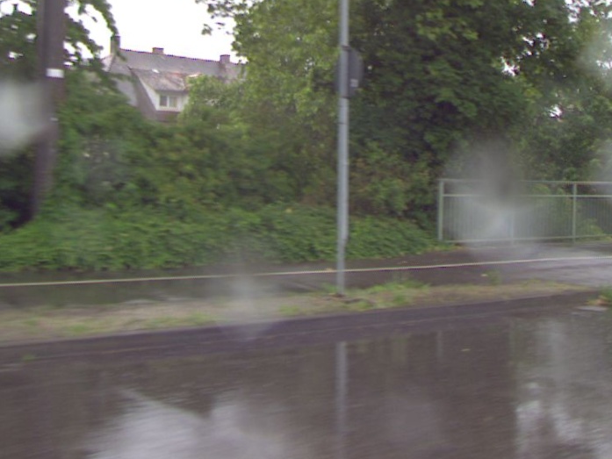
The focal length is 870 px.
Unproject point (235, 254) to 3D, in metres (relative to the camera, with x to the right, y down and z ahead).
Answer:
(-1.13, 0.37, 13.82)

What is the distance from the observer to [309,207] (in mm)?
16067

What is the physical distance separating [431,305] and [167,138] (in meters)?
6.84

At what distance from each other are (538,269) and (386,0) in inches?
304

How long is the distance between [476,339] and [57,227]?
956 centimetres

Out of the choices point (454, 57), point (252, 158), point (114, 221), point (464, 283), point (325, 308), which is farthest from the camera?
point (454, 57)

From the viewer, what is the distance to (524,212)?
2030 cm

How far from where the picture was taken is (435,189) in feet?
58.2

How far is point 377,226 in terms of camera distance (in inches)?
623

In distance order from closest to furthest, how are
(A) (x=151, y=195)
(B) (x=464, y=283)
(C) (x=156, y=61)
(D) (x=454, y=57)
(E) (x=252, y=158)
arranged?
(B) (x=464, y=283), (A) (x=151, y=195), (E) (x=252, y=158), (D) (x=454, y=57), (C) (x=156, y=61)

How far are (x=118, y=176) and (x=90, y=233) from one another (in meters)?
1.79

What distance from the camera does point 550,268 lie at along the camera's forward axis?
557 inches

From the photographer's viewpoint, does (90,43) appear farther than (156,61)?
No

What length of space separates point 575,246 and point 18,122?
11.2 m

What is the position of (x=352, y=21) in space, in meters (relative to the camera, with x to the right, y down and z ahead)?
(0.94, -4.13, 17.88)

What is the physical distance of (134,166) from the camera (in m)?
14.4

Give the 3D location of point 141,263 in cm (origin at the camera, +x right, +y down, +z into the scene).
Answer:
(-246, 49, 1291)

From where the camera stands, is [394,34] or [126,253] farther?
[394,34]

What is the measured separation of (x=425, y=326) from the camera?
9887mm

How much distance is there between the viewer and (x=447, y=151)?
1775 centimetres

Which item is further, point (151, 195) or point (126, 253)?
point (151, 195)

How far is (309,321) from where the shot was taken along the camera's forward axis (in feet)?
30.5

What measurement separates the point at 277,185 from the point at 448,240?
3.45 meters
